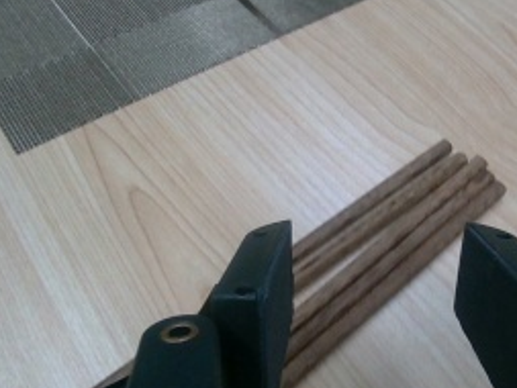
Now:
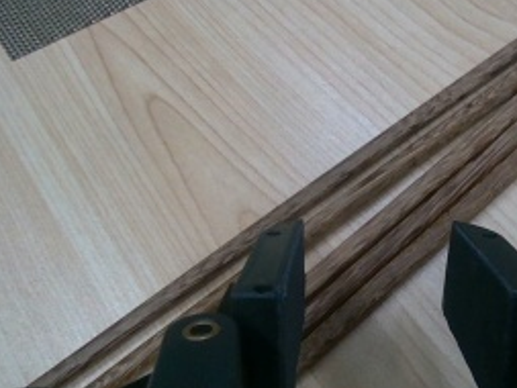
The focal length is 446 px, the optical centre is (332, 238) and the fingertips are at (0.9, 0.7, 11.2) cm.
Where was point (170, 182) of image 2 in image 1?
[147, 263]
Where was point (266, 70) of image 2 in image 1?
[231, 167]
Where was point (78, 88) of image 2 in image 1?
[72, 180]
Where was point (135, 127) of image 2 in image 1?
[119, 215]
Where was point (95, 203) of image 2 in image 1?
[82, 281]
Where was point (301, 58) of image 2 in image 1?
[260, 157]
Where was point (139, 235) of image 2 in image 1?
[119, 309]
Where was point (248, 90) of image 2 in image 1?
[215, 185]
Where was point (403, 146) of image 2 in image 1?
[338, 236]
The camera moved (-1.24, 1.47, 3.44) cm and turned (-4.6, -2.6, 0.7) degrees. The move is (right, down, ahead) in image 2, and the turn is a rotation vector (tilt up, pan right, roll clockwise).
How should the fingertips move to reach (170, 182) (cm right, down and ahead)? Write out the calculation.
In image 1: (147, 263)
Lens distortion: small
Corrected for the turn = (147, 263) rotated by (4.6, 2.6, -0.7) degrees = (171, 229)
Parallax in y = 229 − 182 = 47 px
Pixels from centre = 229 − 238 = -9 px
Depth = (focal length × move down − pixels from centre × move ahead) / parallax = (446 × 1.47 − (-9) × 3.44) / 47 = (655.62 − (-30.96)) / 47 = 686.58 / 47 = 14.6 cm
Right of the camera = (x − centre x) × depth / focal length = (170 − 332) × 14.6 / 446 = -5.3 cm
Down from the camera = (y − centre y) × depth / focal length = (182 − 238) × 14.6 / 446 = -1.8 cm
Offset = (right, down, depth) − fingertips = (-5.3, -1.8, 14.6) − (0.9, 0.7, 11.2) = (-6.2, -2.5, 3.4) cm
If I closed now, would that point be between the fingertips? no
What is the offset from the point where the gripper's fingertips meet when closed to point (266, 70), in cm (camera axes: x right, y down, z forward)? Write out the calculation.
In image 1: (231, 167)
Lens distortion: small
Corrected for the turn = (231, 167) rotated by (4.6, 2.6, -0.7) degrees = (250, 132)
Parallax in y = 132 − 70 = 62 px
Pixels from centre = 132 − 238 = -106 px
Depth = (focal length × move down − pixels from centre × move ahead) / parallax = (446 × 1.47 − (-106) × 3.44) / 62 = (655.62 − (-364.64)) / 62 = 1020.26 / 62 = 16.5 cm
Right of the camera = (x − centre x) × depth / focal length = (266 − 332) × 16.5 / 446 = -2.4 cm
Down from the camera = (y − centre y) × depth / focal length = (70 − 238) × 16.5 / 446 = -6.2 cm
Offset = (right, down, depth) − fingertips = (-2.4, -6.2, 16.5) − (0.9, 0.7, 11.2) = (-3.3, -6.9, 5.3) cm
If I closed now, would that point be between the fingertips? no
